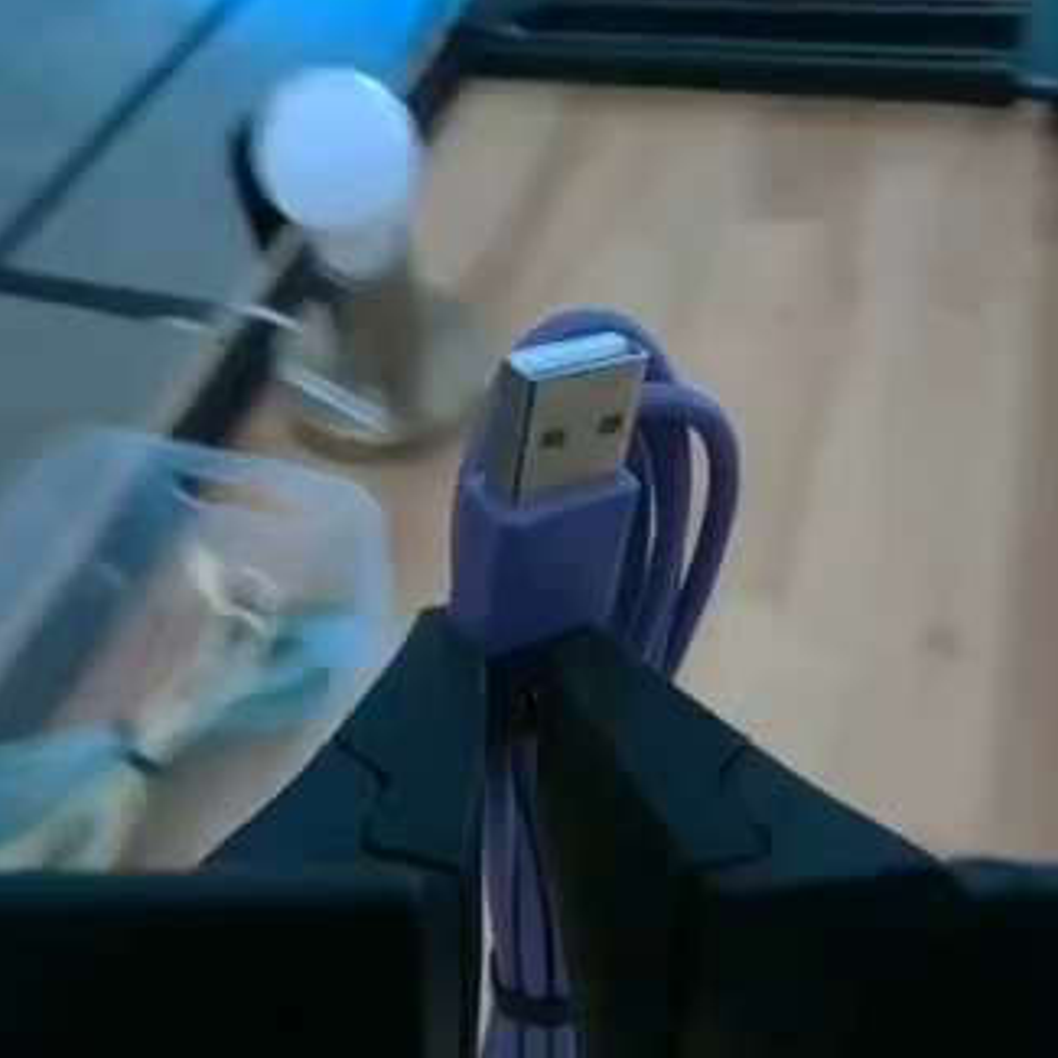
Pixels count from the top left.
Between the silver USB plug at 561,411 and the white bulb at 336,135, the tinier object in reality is the silver USB plug.
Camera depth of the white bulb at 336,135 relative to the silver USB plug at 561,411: farther.
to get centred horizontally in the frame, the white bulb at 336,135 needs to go right.
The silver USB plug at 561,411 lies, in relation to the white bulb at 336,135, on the right side of it in the image.
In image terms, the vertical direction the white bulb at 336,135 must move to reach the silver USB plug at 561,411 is down.
